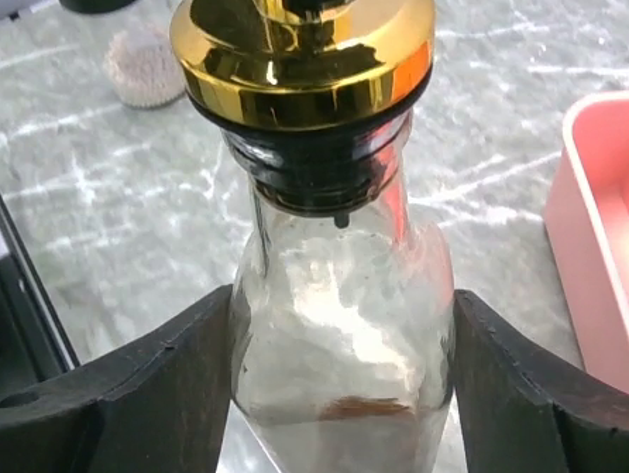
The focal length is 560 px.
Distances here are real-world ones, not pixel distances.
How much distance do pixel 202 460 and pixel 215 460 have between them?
11mm

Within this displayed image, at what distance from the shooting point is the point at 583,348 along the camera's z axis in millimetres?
291

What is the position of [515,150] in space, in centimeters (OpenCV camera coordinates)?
(13.8, -5.9, 36.9)

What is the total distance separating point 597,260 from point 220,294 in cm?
18.8

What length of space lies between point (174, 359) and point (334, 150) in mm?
48

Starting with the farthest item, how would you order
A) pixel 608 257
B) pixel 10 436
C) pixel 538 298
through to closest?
pixel 538 298
pixel 608 257
pixel 10 436

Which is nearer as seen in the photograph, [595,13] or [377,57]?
[377,57]

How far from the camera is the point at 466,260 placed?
33.5 cm

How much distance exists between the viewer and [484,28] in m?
0.426

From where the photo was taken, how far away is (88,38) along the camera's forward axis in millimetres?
470

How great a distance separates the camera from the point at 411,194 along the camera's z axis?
0.362 m

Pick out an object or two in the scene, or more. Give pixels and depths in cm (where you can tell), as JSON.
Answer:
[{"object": "black-capped jar", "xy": [129, 17], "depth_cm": 36.7}, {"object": "tall clear condiment bottle", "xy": [342, 363]}]

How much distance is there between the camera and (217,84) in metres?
0.074

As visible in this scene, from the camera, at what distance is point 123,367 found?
0.306ft

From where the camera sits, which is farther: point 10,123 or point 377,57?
point 10,123

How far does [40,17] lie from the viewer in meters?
0.490

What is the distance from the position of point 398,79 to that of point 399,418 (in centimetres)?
7.9

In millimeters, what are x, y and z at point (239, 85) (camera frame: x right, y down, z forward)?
(-10, -19, 72)
